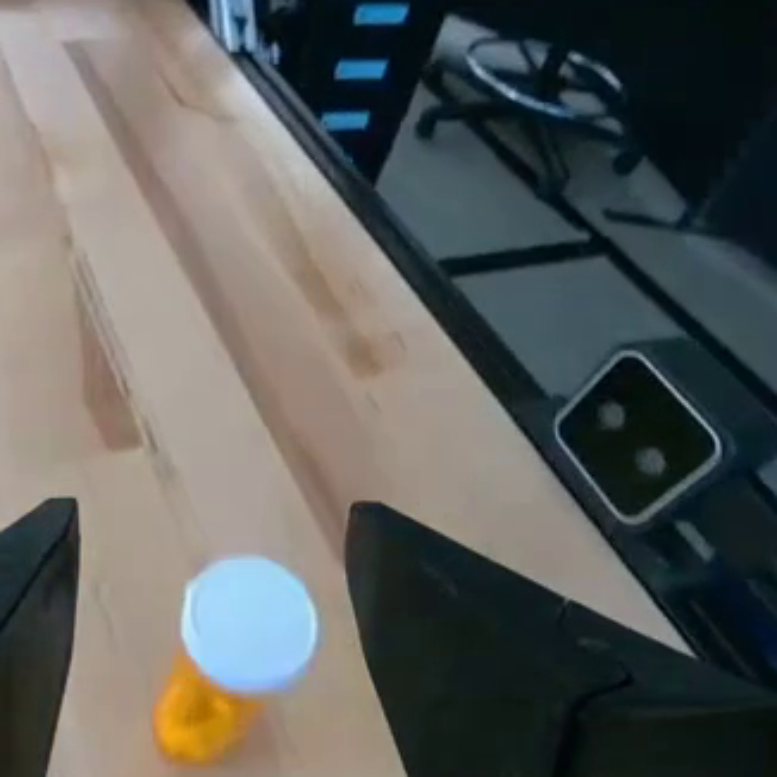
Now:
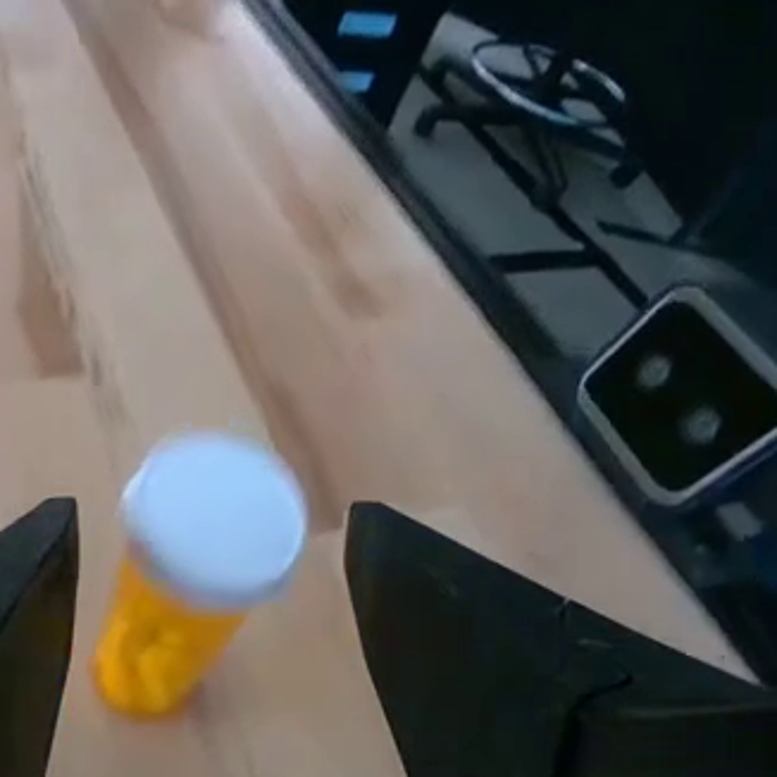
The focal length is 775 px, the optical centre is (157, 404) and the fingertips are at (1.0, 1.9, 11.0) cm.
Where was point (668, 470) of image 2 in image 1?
[626, 499]
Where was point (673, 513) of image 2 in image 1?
[635, 532]
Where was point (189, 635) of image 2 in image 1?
[234, 703]
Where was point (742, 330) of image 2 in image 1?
[678, 383]
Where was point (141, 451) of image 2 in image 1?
[191, 507]
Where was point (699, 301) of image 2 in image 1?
[643, 362]
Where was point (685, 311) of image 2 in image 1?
[635, 364]
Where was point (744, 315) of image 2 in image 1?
[680, 372]
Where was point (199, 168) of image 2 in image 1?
[220, 247]
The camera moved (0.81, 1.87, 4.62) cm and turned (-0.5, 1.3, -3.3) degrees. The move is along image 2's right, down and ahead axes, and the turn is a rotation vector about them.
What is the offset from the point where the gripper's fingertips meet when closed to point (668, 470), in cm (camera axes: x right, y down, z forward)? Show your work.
In image 1: (626, 499)
Lens distortion: small
Corrected for the turn = (626, 499) rotated by (0.5, -1.3, 3.3) degrees = (596, 517)
Parallax in x = 596 - 668 = -72 px
Pixels from centre = 596 - 157 = 439 px
Depth = (focal length * move right - pixels from centre * move ahead) / parallax = (775 * 0.81 - 439 * 4.62) / (-72) = (627.75 - 2028.18) / (-72) = -1400.43 / (-72) = 19.5 cm
Right of the camera ~ 13.1 cm
Down from the camera ~ 1.7 cm
From the fingertips = (right, down, depth) - fingertips = (13.1, 1.7, 19.5) - (1.0, 1.9, 11.0) = (12.1, -0.2, 8.5) cm
Between the fingers? no
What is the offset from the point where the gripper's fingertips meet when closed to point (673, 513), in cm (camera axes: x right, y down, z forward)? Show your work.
In image 1: (635, 532)
Lens distortion: small
Corrected for the turn = (635, 532) rotated by (0.5, -1.3, 3.3) degrees = (603, 550)
Parallax in x = 603 - 673 = -70 px
Pixels from centre = 603 - 157 = 446 px
Depth = (focal length * move right - pixels from centre * move ahead) / parallax = (775 * 0.81 - 446 * 4.62) / (-70) = (627.75 - 2060.52) / (-70) = -1432.77 / (-70) = 20.5 cm
Right of the camera ~ 13.9 cm
Down from the camera ~ 2.9 cm
From the fingertips = (right, down, depth) - fingertips = (13.9, 2.9, 20.5) - (1.0, 1.9, 11.0) = (12.9, 1.0, 9.5) cm
Between the fingers? no
